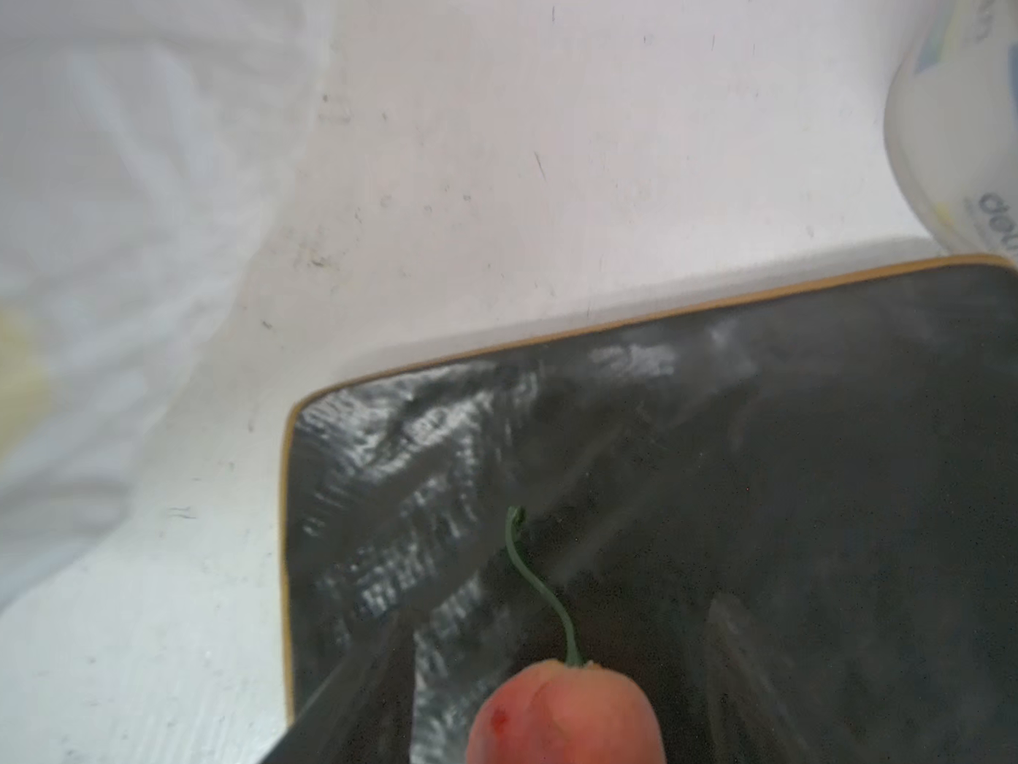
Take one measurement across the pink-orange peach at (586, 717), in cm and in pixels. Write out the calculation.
True size ~ 3.8 cm
Edges: (476, 717), (656, 717)
Size in the image = 656 - 476 = 180 px
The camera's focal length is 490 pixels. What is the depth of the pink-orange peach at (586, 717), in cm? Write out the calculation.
Depth = focal length * true size / size in the image = 490 * 3.8 / 180 = 10.3 cm
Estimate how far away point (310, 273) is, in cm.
16.5
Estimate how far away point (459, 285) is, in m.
0.159
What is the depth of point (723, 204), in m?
0.160
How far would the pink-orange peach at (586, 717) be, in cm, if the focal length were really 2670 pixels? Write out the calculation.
Depth = focal length * true size / size in the image = 2670 * 3.8 / 180 = 56.4 cm
